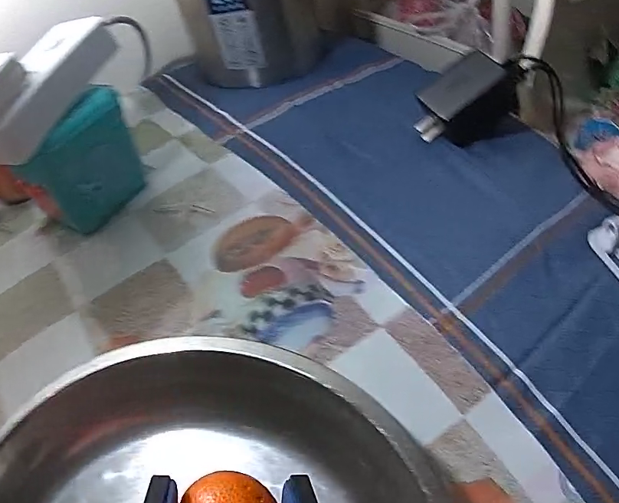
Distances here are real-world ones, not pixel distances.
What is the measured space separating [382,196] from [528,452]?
0.178 m

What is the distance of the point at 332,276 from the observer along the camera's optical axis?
0.260 meters

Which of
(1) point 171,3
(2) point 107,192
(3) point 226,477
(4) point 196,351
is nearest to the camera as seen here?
(3) point 226,477

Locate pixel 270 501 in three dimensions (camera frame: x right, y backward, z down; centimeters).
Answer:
(-0.8, -10.5, 6.1)

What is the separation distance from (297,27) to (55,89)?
0.241 metres

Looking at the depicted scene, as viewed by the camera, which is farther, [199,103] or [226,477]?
[199,103]

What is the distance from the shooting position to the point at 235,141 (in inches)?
14.31

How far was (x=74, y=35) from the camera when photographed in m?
0.261

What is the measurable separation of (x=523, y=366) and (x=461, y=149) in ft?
0.578

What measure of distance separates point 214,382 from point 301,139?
0.697ft

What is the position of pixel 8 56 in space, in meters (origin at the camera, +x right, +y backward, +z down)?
(-0.162, -0.217, -0.126)

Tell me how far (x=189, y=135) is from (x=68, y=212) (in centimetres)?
12.8

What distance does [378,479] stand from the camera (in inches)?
6.67

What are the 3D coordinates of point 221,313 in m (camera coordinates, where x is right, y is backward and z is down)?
(-0.048, -0.250, 0.034)

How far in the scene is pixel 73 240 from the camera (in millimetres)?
312

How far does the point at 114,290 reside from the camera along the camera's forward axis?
0.888ft

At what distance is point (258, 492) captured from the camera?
0.346 ft

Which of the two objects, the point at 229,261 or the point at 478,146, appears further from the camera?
the point at 478,146

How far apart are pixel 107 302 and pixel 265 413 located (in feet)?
0.423

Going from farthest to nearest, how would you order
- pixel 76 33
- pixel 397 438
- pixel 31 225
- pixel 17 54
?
pixel 17 54 → pixel 31 225 → pixel 76 33 → pixel 397 438

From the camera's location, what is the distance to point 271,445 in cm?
19.8

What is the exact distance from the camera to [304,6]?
0.407 m

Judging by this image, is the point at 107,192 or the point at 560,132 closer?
the point at 107,192
